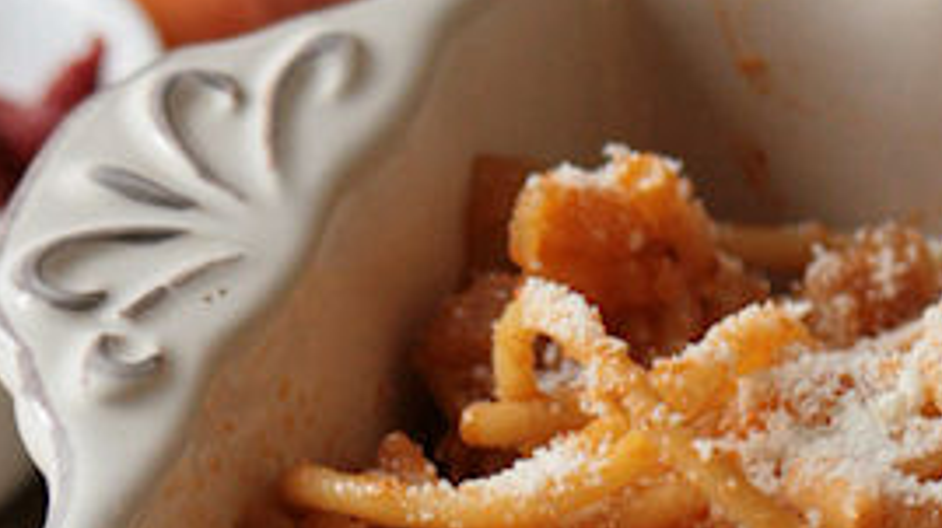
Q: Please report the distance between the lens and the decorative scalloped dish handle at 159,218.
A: 0.583 m
